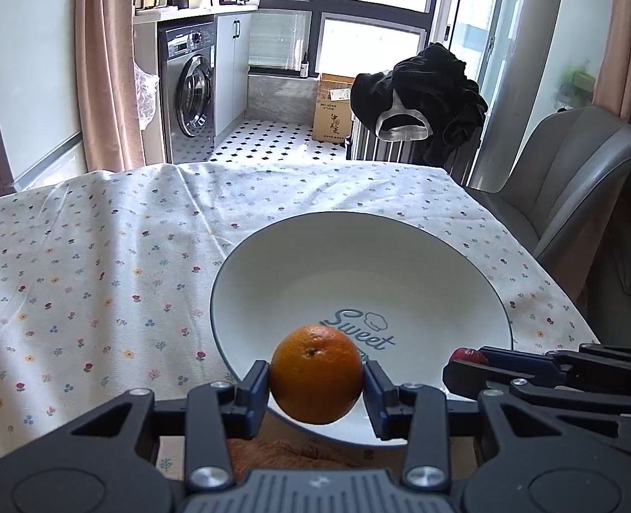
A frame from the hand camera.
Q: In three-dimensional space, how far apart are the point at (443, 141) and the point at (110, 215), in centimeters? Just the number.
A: 100.9
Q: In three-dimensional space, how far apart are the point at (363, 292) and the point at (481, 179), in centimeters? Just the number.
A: 116.4
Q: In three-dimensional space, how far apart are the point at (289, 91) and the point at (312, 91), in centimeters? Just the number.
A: 16.9
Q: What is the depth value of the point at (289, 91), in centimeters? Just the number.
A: 257.7
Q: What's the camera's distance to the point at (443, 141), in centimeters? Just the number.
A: 107.1
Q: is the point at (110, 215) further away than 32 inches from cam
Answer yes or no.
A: No.
